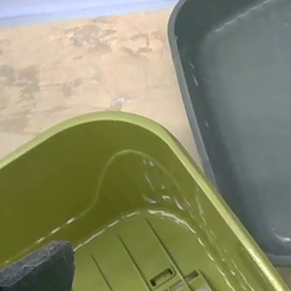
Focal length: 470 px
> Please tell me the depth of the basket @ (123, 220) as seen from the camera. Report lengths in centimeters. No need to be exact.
That's 46 centimeters.
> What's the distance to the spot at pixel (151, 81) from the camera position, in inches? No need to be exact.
Approximately 23 inches.
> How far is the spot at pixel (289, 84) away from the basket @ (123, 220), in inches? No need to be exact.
About 9 inches.
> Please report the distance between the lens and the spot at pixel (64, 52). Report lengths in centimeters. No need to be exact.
Depth: 64 centimeters.
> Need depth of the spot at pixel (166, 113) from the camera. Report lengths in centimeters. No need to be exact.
Looks like 55 centimeters.
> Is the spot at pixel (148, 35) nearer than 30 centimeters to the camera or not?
Nope
